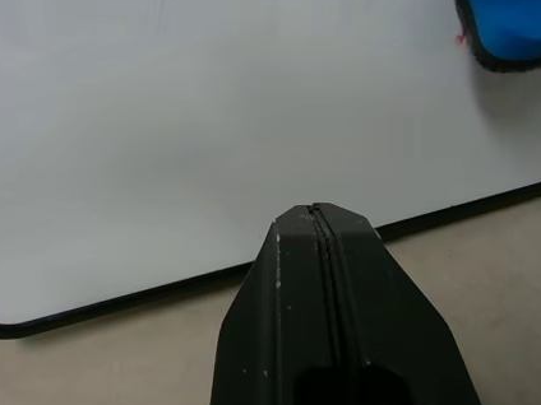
1. Which has the larger depth value, the spot at pixel (132, 96) or the spot at pixel (539, 284)?
spot at pixel (539, 284)
2. Could you work out the distance between the spot at pixel (539, 284) and the spot at pixel (254, 21) in mm? Just the number.
112
3. Give me the range from the camera to the spot at pixel (198, 321). [mm] Just the number.
144
4. Looking from the camera, how much further away is the spot at pixel (514, 154) than the spot at pixel (254, 21) in mm? Just the number.
45
5. Say the depth of the spot at pixel (319, 302). [mm] Just the number.
67
